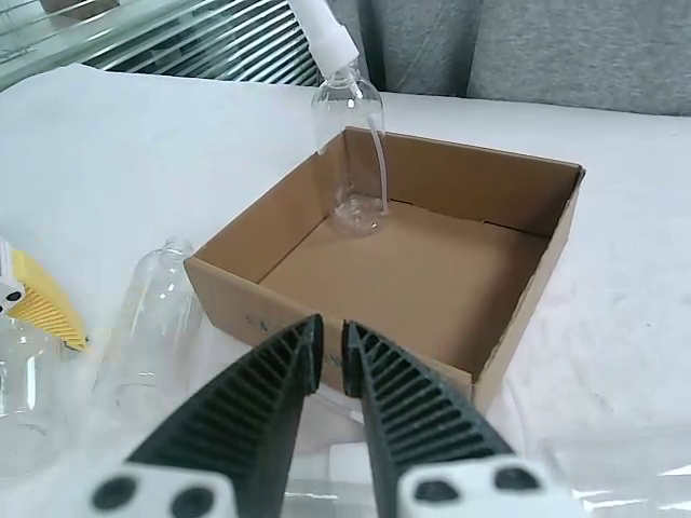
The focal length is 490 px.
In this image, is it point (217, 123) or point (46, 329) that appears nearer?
point (46, 329)

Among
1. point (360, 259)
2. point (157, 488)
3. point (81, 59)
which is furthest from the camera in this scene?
point (81, 59)

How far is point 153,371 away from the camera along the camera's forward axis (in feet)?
0.860

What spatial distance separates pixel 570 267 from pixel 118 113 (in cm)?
47.8

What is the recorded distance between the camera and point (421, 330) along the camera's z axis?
0.263 m

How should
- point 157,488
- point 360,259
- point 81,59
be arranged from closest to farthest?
point 157,488
point 360,259
point 81,59

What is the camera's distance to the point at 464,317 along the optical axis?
26.6 centimetres

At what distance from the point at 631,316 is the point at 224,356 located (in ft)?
0.711

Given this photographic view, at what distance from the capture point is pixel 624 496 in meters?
0.193

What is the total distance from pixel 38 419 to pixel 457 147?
0.881 ft

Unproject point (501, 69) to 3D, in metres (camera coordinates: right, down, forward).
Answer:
(0.126, -0.165, 0.425)

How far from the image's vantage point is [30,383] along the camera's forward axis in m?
0.265

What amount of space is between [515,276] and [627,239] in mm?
77

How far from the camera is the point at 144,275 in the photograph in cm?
31.8

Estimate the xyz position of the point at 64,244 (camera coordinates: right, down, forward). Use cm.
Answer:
(-21.1, -1.1, 35.4)

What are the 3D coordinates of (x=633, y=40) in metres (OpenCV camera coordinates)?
(0.209, -0.165, 0.368)

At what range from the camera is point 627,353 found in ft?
0.787

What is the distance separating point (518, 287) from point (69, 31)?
0.868 m

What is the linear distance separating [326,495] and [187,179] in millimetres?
293

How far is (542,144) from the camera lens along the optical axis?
389mm

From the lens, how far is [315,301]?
286 millimetres

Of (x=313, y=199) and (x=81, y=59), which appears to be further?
(x=81, y=59)

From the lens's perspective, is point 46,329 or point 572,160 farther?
point 572,160
